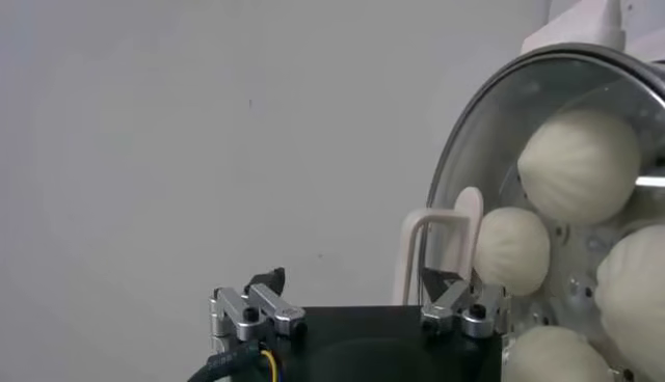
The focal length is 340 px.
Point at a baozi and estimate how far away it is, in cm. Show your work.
Position in the image: (578, 162)
Edge pixels: (561, 220), (595, 111)
Span in pixels = sqrt((595 - 561)**2 + (220 - 111)**2) = 114 px
True span ~ 7.5 cm
Distance from the camera = focal length * true span / span in pixels = 340 * 7.5 / 114 = 22.4 cm
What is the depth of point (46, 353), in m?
0.541
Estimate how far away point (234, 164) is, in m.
0.531
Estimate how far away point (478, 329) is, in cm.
15.2
